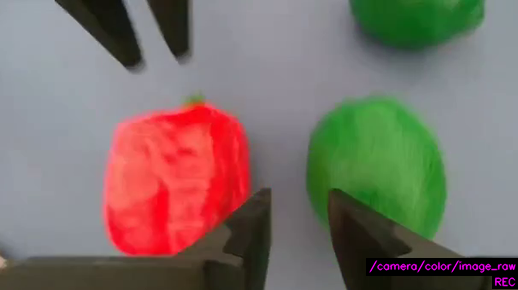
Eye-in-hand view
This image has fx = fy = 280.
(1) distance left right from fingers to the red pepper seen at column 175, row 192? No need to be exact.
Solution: 53mm to the left
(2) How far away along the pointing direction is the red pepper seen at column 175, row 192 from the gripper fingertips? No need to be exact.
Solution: 9mm
